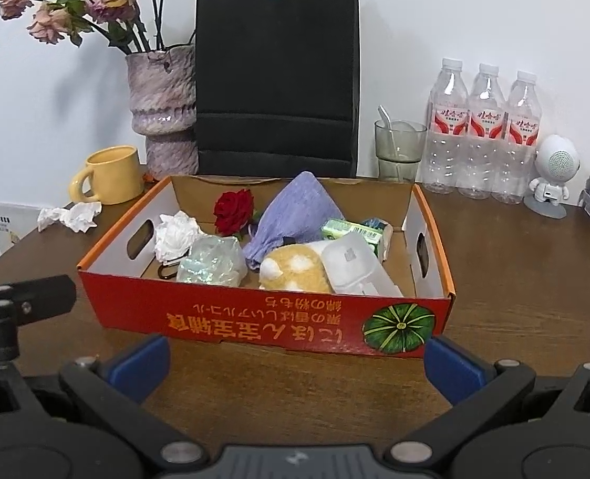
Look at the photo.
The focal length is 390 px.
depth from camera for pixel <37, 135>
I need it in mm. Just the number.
857
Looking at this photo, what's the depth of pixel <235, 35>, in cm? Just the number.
53.0
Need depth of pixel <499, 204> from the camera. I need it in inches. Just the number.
23.5
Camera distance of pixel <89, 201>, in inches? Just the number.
23.0
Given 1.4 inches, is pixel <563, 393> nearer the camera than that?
no
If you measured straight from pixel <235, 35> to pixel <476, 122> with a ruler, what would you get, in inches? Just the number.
15.6
